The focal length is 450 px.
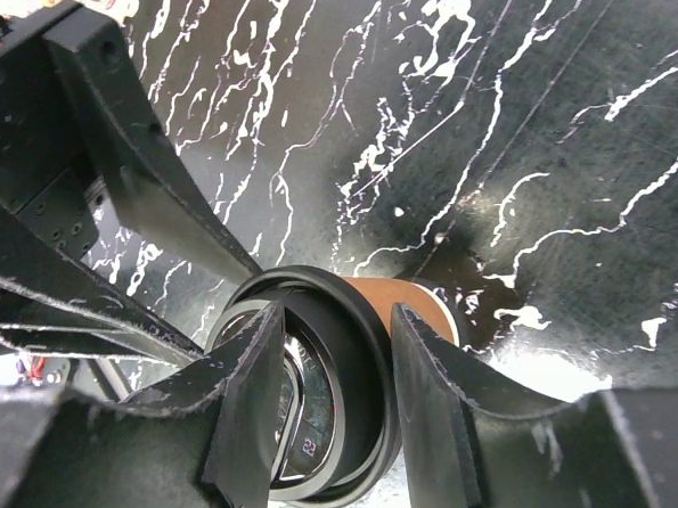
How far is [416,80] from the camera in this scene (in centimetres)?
22.9

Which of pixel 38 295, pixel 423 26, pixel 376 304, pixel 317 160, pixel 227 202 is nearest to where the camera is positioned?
pixel 38 295

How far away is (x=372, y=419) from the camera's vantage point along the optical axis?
5.60 inches

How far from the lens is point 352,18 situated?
9.85 inches

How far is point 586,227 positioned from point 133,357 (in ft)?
0.646

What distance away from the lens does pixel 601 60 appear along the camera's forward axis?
7.09 inches

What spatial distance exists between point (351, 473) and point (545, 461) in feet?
0.389

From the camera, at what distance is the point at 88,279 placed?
14.7 cm

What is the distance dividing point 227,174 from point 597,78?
232mm

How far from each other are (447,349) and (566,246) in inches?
4.69

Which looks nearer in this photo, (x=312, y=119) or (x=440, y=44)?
(x=440, y=44)

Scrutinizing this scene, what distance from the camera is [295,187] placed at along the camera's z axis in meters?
0.281

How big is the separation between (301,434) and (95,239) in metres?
0.133

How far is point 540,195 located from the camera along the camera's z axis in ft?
0.643

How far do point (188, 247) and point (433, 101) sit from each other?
138 mm

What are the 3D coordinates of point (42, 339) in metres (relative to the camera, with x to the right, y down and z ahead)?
(-0.115, 0.034, 0.173)

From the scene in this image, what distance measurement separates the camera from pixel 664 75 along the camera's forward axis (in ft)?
0.551

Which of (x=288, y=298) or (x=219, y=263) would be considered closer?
(x=288, y=298)

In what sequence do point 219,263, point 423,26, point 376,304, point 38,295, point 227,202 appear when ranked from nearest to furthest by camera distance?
point 38,295 < point 376,304 < point 219,263 < point 423,26 < point 227,202

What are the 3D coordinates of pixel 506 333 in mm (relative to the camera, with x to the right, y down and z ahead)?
(78, 37, 208)

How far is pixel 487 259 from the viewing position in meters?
0.212

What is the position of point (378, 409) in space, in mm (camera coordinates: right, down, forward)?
(13, 50, 144)

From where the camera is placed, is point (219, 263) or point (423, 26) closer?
point (219, 263)
